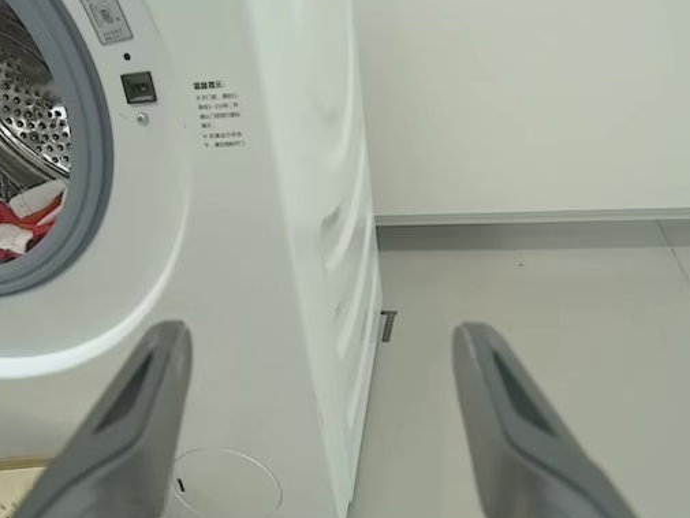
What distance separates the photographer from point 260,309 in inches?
19.44

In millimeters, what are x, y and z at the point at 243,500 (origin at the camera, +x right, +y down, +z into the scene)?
(-93, 221, 608)

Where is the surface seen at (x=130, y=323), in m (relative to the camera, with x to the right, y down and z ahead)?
(-0.169, 0.050, 0.518)

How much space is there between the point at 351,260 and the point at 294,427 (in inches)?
8.02

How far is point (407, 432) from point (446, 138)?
458 mm

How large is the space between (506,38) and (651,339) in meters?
0.434

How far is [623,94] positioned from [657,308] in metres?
0.291

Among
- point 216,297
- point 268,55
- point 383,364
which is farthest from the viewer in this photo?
point 383,364

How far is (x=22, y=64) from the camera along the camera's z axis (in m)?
0.713

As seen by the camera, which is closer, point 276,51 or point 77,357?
point 276,51

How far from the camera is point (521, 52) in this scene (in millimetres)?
931

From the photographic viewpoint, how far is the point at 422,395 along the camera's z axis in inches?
32.07

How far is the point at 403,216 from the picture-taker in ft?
3.612

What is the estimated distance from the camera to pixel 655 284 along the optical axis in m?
0.988

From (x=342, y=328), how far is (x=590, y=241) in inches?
24.67

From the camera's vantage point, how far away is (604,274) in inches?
40.39

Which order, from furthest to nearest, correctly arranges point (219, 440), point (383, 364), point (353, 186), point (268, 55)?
point (383, 364), point (353, 186), point (219, 440), point (268, 55)

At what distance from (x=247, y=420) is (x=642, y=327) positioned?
0.584 meters

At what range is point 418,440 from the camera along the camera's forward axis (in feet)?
2.463

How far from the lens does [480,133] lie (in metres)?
1.004

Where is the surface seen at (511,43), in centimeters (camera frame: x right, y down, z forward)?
(22.0, -28.8, 92.6)

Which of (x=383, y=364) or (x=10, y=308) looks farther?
(x=383, y=364)

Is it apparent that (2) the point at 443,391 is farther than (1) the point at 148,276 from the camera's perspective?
Yes
